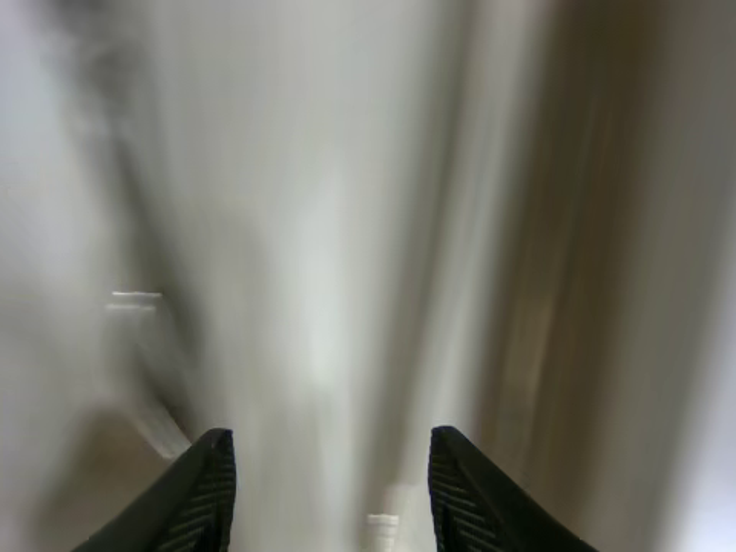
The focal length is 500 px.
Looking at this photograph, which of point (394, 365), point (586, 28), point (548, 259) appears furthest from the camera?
point (394, 365)

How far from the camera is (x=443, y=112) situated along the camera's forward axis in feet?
0.454

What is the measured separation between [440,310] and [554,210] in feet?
0.145

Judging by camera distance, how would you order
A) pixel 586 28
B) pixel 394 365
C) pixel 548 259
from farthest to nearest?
pixel 394 365 > pixel 548 259 > pixel 586 28

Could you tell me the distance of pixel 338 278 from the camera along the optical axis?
0.163m

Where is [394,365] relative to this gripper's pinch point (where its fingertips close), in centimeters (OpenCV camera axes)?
(1.6, -0.4, 7.4)

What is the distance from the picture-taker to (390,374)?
171 millimetres

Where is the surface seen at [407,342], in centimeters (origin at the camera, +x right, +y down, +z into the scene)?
(1.3, 2.2, 16.5)

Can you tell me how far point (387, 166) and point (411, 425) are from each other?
89 mm

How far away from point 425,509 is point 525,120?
13.9 cm

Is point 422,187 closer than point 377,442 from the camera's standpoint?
Yes

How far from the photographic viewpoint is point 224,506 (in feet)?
0.282

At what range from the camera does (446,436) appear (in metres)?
0.088

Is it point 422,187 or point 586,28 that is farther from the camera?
point 422,187

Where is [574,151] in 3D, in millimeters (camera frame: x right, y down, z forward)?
(54, -33, 134)

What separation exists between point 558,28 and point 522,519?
4.49 inches

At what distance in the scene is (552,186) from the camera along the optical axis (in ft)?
0.453

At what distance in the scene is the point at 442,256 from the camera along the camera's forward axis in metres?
0.152

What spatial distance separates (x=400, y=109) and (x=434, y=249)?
0.042 metres

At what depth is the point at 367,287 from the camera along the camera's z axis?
16.2cm

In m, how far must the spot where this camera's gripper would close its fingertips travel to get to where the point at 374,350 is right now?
0.075

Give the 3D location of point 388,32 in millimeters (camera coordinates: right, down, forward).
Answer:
(5, -66, 135)

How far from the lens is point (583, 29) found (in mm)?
124

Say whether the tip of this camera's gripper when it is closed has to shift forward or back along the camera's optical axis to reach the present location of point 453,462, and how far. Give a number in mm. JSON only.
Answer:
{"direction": "back", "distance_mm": 17}

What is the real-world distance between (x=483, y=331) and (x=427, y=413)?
0.120ft

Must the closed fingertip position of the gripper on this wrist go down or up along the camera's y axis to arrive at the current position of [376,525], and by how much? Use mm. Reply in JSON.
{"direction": "down", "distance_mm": 64}

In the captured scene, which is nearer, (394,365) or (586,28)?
(586,28)
